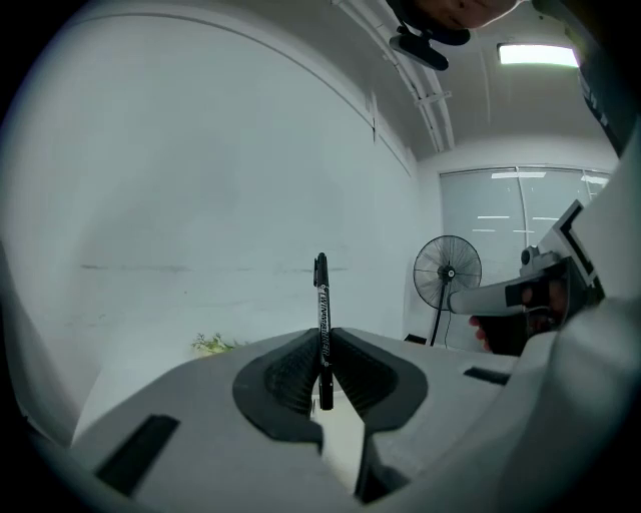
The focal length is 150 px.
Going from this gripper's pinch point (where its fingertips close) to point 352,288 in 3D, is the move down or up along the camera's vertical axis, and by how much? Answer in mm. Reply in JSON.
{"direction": "down", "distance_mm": 131}

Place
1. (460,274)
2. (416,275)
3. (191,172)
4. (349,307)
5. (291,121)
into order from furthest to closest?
(416,275), (460,274), (349,307), (291,121), (191,172)

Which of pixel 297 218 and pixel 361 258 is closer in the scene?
pixel 297 218

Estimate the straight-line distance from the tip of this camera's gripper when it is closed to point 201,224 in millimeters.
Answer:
447

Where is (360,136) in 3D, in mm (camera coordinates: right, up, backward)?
(261, 796, -845)

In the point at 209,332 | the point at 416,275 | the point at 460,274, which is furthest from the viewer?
the point at 416,275

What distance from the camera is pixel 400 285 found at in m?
1.40

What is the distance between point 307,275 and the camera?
24.67 inches

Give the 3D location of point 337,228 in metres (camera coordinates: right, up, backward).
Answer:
(0.079, 0.131, -0.732)

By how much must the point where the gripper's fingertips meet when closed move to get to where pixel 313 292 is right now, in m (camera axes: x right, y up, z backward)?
(-0.039, -0.107, -0.543)

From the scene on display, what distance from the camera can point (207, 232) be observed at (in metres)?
0.37

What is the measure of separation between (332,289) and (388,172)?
1.08 meters

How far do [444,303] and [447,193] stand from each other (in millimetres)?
1403

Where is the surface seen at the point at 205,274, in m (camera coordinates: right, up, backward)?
(-0.330, -0.053, -0.373)

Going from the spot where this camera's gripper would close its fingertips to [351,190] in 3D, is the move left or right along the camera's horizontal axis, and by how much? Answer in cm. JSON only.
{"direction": "right", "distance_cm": 15.9}

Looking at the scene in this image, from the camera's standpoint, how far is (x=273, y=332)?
527 mm

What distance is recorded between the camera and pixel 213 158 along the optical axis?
35.5 centimetres

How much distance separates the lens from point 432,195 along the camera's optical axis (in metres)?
1.73

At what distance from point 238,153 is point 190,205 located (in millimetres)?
227

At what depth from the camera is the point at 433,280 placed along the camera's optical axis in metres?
1.49

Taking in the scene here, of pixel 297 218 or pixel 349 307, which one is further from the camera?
pixel 349 307

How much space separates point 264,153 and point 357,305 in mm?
896

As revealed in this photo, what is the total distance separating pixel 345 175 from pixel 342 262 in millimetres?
464

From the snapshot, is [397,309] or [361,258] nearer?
[361,258]

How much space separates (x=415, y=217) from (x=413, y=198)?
0.23 meters

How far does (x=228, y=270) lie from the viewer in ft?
1.38

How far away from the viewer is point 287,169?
1.742 feet
